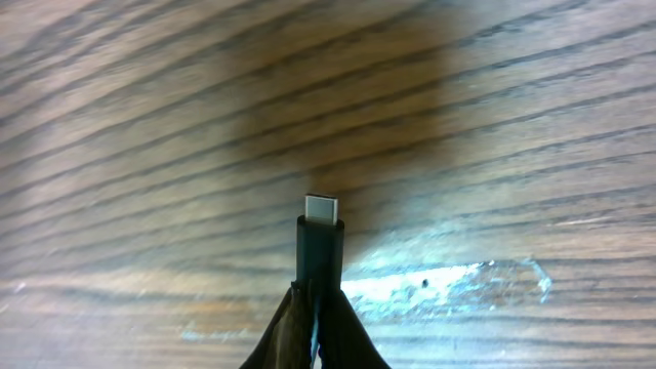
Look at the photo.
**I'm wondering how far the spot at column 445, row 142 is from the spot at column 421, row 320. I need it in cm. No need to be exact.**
Approx. 6 centimeters

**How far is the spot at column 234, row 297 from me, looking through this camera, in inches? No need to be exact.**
Approx. 5 inches

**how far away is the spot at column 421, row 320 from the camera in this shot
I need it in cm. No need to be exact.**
Approx. 11 centimeters

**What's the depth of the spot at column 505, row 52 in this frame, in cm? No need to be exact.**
Approx. 8 centimeters

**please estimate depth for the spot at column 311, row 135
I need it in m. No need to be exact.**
Approx. 0.09 meters

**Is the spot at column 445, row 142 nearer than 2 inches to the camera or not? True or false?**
False

